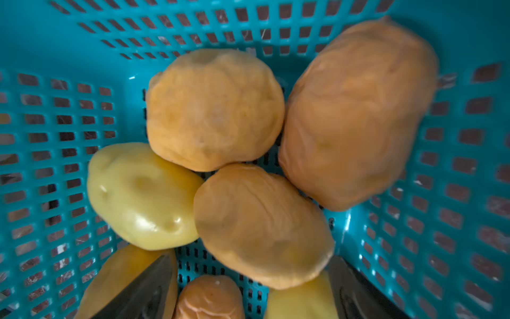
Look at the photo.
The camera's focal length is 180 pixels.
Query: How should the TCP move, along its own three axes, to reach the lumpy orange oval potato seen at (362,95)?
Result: 45mm to the right, 78mm up and 13mm forward
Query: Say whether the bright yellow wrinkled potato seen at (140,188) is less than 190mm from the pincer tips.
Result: yes
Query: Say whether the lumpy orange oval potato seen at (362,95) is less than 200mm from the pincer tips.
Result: yes
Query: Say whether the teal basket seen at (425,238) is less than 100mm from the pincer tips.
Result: yes
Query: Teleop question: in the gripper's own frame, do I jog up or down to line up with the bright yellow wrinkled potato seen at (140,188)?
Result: up
